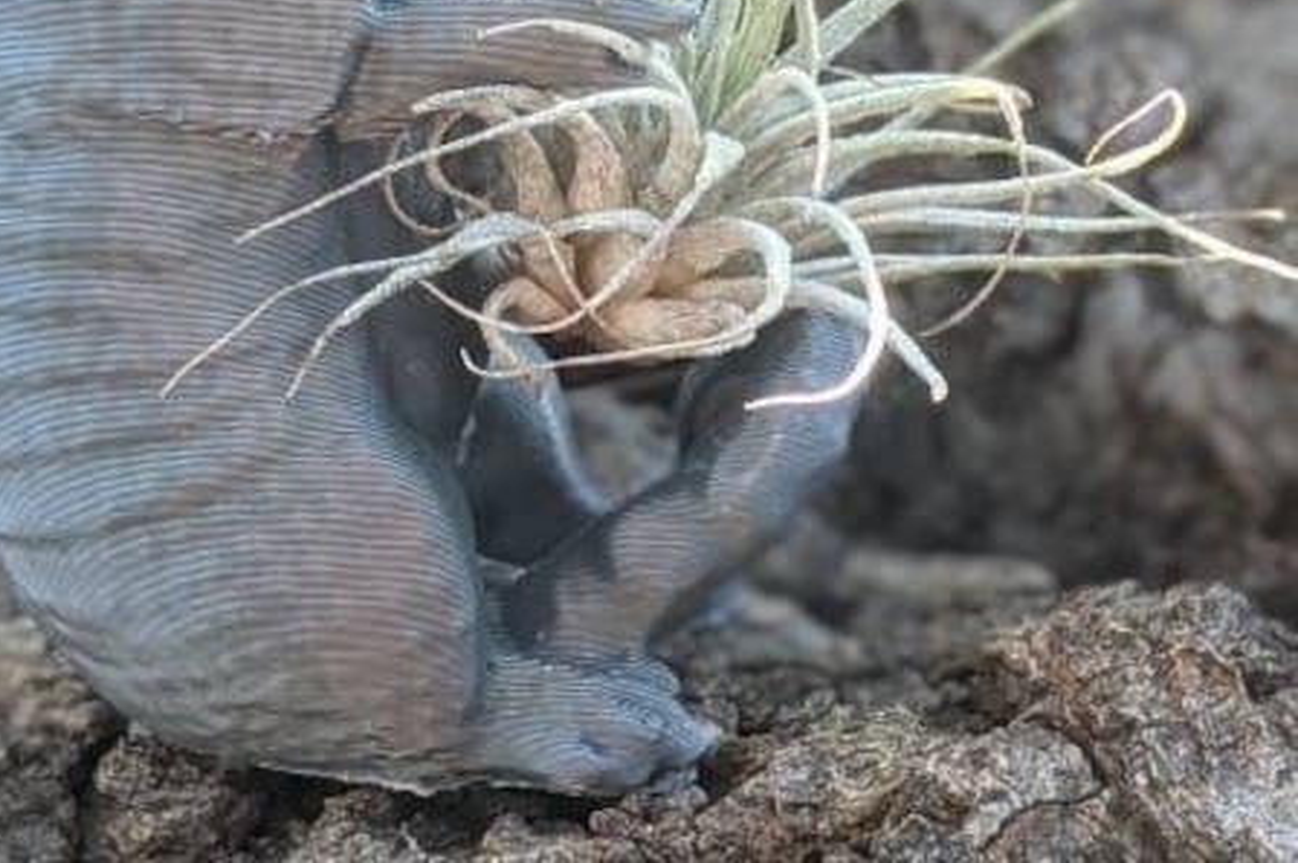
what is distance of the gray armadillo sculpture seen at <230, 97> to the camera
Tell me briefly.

9.8 in from the camera.

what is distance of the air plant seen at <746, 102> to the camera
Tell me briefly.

10.4 in from the camera.

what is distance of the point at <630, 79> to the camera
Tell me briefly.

10.0 in from the camera.

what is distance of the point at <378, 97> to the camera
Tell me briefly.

9.9 in from the camera.

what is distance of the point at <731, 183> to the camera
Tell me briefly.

10.3 in from the camera.

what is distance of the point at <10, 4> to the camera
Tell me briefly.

9.9 in from the camera.

